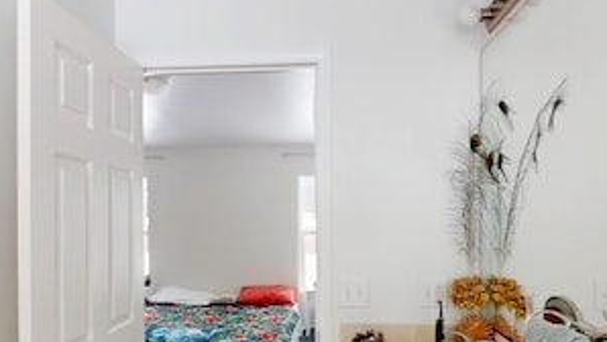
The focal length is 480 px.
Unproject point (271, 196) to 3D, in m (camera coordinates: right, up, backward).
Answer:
(-0.37, -0.33, -5.74)

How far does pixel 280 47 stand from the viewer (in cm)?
187

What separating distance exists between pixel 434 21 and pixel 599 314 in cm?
122

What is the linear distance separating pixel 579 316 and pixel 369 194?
89cm

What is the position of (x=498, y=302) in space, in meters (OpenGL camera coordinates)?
(0.66, -0.45, -1.57)

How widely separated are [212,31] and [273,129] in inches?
118

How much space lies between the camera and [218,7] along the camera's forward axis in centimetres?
189

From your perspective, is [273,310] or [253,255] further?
[253,255]

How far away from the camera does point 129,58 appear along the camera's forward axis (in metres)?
1.76

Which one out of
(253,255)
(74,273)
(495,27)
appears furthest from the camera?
(253,255)

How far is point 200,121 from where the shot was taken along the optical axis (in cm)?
455

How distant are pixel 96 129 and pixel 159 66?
1.82 ft

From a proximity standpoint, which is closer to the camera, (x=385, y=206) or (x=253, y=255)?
(x=385, y=206)

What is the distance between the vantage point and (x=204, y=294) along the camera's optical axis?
527cm

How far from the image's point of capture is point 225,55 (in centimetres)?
187

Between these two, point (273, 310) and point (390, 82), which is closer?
point (390, 82)

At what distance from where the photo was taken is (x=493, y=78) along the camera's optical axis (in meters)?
1.69

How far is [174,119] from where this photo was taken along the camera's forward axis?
14.7 ft

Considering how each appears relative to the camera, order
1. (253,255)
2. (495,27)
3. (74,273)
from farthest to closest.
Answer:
(253,255) → (495,27) → (74,273)

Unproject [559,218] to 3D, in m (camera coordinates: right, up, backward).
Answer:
(0.67, -0.13, -1.25)

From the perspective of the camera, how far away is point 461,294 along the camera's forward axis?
171cm

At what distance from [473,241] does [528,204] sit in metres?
0.39

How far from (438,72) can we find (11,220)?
4.94ft
